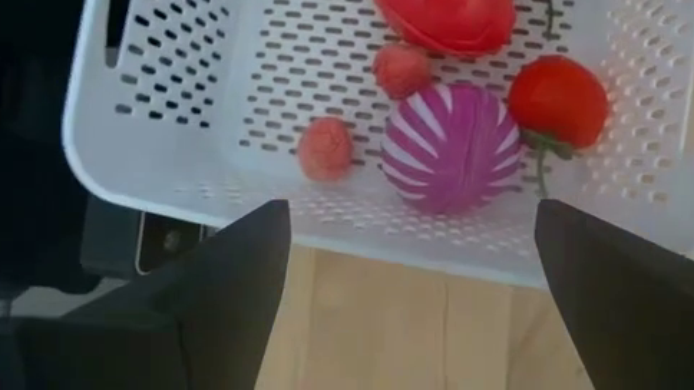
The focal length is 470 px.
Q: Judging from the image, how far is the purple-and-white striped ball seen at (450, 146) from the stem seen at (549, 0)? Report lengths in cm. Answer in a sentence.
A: I'd say 9.6 cm.
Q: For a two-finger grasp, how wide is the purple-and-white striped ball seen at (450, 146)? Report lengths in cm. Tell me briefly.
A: Something like 5.3 cm.
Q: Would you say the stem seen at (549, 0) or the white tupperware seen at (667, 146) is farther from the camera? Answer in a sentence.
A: The more distant is the stem.
